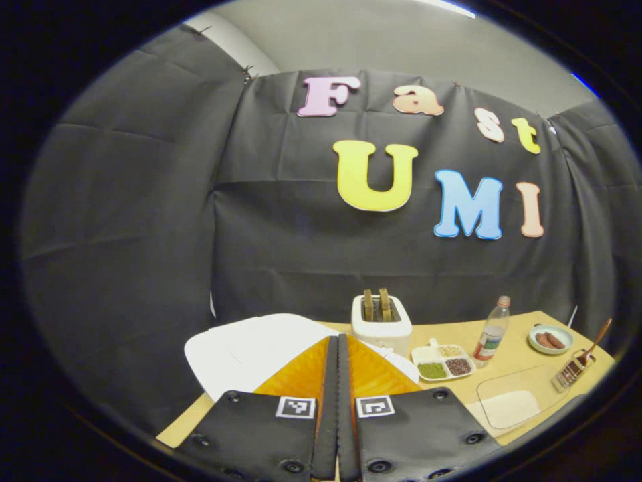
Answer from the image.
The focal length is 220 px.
* **point (497, 341) camera depth:** 33.5 centimetres
* **point (371, 402) camera depth:** 6.1 centimetres
* **point (333, 226) camera depth:** 81.4 centimetres
* **point (478, 237) camera depth:** 72.7 centimetres
* **point (331, 351) camera depth:** 11.8 centimetres
* **point (172, 330) camera depth:** 64.5 centimetres
